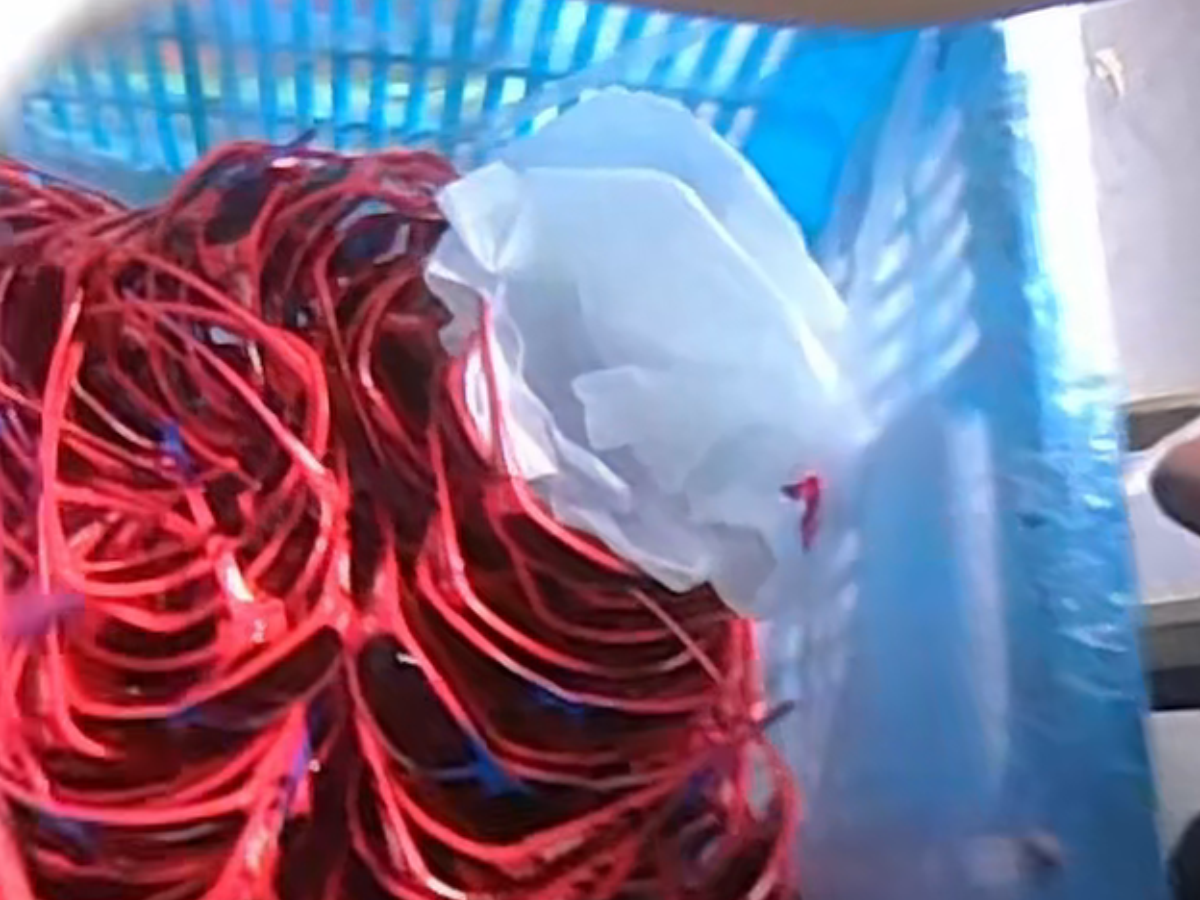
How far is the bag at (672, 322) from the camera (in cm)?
53.8
